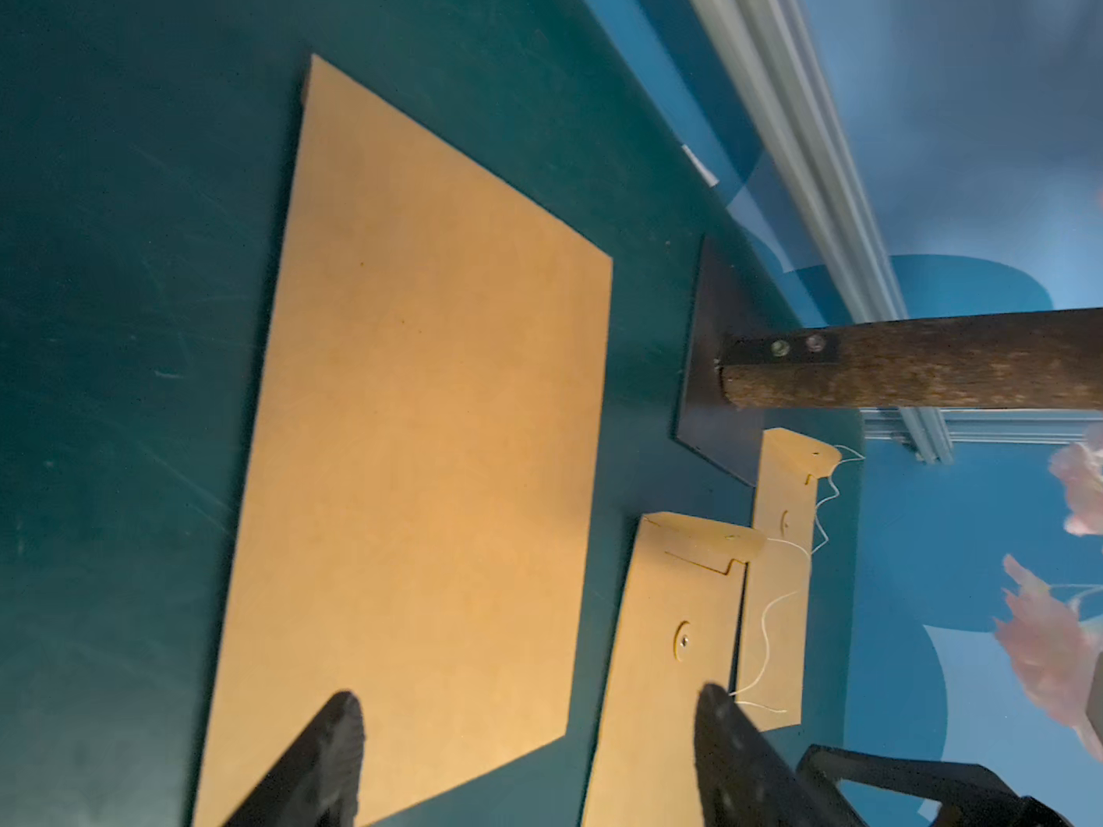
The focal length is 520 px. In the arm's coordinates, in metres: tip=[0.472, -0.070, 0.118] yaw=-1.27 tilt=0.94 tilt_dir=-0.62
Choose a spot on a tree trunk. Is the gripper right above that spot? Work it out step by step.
Tree trunk: pixel (994, 361)
Spot straight below the gripper: (293, 584)
Error right in the picture ≈ 0.296 m
Error up in the picture ≈ 0.076 m
Picture right, in the arm's axes = (cos(yaw), sin(yaw)) = (cos(-1.27), sin(-1.27)) = (0.296, -0.955)
Picture up, in the arm's axes = (-sin(yaw), cos(yaw)) = (0.955, 0.296)
Move = error right * picture right + error up * picture up = 0.296 * (0.296, -0.955) + 0.076 * (0.955, 0.296) = (0.160, -0.260) m
Goal = tip + move = (0.472, -0.070) + (0.160, -0.260) = (0.632, -0.330) m
Distance to move = sqrt(0.160^2 + (-0.260)^2) = 0.305 m
Lined up (within 0.02 m)? 0.305 >= 0.02, so no
